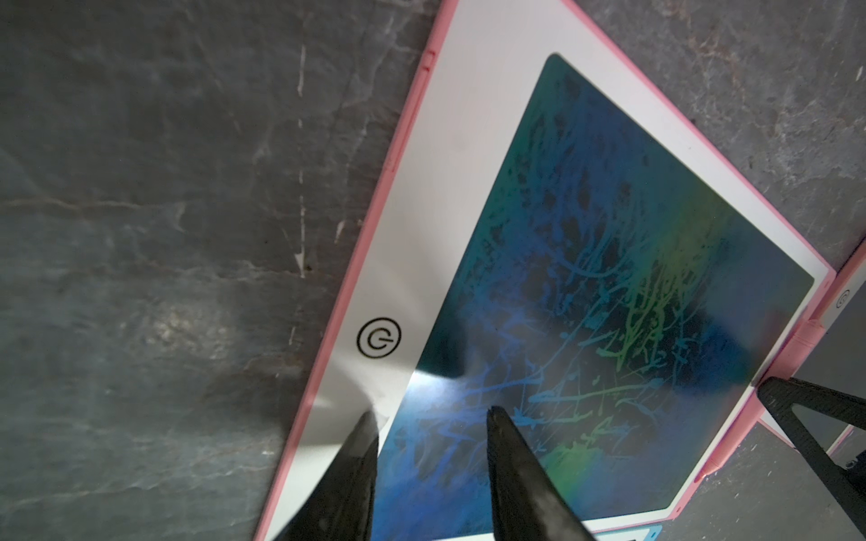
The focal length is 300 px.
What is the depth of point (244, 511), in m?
0.094
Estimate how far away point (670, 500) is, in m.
0.208
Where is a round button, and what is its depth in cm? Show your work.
Location: (380, 335)
Opposite edges: (358, 348), (399, 327)
Apparent span = √((399 - 358)² + (348 - 327)²) = 46 px
Actual span ≈ 1.3 cm
Depth = focal length · actual span / apparent span = 300 · 1.3 / 46 = 8.5 cm
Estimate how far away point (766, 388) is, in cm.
18.9
